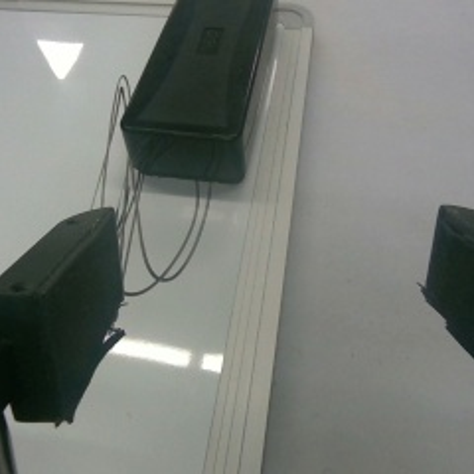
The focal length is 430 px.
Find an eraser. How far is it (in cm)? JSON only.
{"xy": [198, 83], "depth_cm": 18.3}
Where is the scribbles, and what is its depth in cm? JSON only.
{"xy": [135, 226], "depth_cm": 18.2}
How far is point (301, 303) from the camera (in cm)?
16.4
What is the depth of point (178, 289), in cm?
16.5
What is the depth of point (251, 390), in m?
0.14
